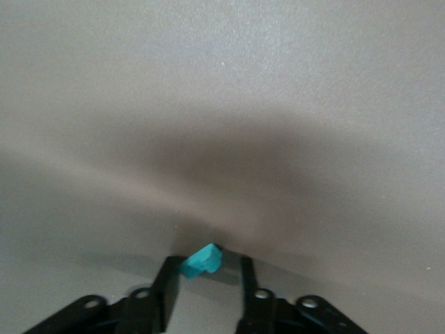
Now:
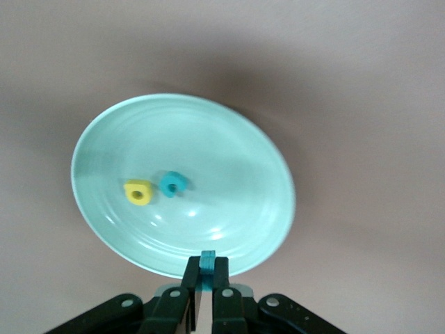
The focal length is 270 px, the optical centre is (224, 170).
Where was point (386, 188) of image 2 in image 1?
[22, 156]
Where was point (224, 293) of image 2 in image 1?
on the gripper
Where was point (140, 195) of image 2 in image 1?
out of view
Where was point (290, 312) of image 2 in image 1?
on the gripper
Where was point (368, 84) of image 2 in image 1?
out of view
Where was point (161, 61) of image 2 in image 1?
out of view
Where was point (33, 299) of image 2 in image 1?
out of view
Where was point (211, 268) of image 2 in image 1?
on the gripper
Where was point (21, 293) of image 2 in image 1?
out of view
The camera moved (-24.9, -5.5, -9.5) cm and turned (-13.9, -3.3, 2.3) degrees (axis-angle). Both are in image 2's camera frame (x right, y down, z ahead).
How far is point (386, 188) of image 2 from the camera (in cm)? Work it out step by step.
Same point in image 1: (22, 156)
Lens distortion: small
Without the rotation = (22, 156) rotated by (13.9, 3.3, -2.3) degrees = (36, 98)
Shift in x = 36 - 386 = -350 px
Pixels from centre = 36 - 224 = -188 px
Depth = (focal length × move right - pixels from centre × move ahead) / shift = (270 × (-24.9) - (-188) × (-9.5)) / (-350) = (-6723 - 1786) / (-350) = -8509 / (-350) = 24.3 cm
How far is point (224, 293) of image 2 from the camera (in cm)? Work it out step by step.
Same point in image 1: it moves with the camera, so can't triangulate
Depth ≈ 11.6 cm
